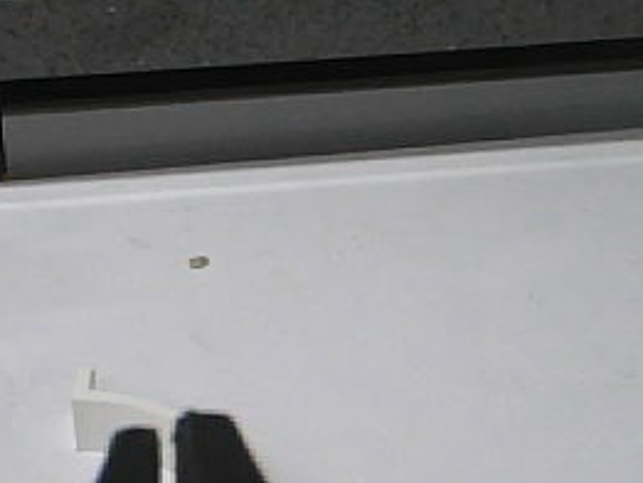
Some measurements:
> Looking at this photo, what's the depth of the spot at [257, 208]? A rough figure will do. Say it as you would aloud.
twenty-two inches
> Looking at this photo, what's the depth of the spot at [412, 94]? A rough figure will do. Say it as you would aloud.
twenty-four inches
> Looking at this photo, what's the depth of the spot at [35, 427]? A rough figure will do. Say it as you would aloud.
sixteen inches
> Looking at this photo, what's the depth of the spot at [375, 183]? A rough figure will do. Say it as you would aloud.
twenty-three inches
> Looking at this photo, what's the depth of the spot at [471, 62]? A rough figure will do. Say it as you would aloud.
twenty-four inches
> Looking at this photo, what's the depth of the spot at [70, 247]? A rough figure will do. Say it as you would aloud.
twenty-one inches
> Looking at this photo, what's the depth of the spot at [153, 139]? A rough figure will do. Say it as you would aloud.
twenty-three inches
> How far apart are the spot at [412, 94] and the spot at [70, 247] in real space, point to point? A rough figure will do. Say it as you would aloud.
seven inches
